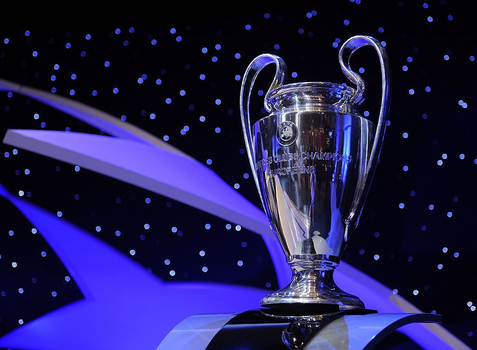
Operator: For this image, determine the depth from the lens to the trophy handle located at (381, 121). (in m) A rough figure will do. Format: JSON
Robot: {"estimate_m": 2.24}
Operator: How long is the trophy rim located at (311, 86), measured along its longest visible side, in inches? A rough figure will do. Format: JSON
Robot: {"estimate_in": 10}
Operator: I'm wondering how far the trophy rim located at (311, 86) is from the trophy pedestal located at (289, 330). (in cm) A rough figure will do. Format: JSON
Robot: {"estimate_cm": 67}
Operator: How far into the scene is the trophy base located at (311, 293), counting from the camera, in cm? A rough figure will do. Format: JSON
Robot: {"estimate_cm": 219}
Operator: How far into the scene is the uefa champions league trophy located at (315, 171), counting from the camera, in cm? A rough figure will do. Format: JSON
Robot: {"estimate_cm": 221}
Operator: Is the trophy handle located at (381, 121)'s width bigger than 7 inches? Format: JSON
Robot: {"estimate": false}
